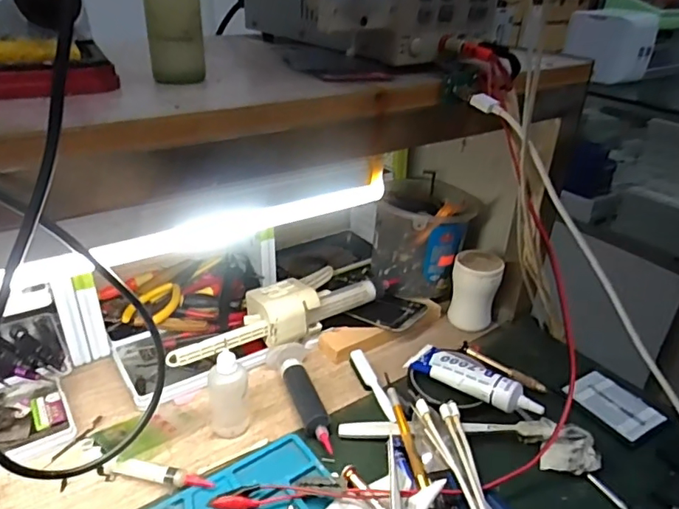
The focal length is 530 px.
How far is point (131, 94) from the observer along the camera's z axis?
0.350m

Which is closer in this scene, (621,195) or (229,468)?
(229,468)

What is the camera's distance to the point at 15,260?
0.729 ft

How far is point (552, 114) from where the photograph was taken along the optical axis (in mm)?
503

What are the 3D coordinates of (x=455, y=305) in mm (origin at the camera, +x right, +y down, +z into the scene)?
(136, 59, 625)

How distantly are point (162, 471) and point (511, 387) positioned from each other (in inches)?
12.24

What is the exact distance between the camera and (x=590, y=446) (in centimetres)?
46.0

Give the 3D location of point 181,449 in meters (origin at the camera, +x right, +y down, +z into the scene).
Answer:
(-0.139, 0.172, 0.466)

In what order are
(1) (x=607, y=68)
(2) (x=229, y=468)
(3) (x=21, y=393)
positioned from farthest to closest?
(1) (x=607, y=68)
(3) (x=21, y=393)
(2) (x=229, y=468)

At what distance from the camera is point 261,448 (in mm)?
463

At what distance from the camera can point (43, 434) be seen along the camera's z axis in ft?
1.537

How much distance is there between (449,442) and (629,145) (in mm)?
1370

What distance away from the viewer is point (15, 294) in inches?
19.04

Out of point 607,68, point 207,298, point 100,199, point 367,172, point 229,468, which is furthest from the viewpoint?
point 607,68

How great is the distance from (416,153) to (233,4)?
29.0 cm

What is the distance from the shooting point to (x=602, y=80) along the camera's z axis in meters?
1.145

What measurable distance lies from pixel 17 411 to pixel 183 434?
0.519 feet

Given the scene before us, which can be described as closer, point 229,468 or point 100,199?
point 100,199

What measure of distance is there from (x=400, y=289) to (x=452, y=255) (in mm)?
79

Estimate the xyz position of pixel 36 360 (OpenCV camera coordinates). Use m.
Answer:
(-0.301, 0.105, 0.526)

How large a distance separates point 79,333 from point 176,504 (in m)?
0.220

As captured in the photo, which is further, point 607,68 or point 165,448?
point 607,68

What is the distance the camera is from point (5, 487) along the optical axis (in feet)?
1.400
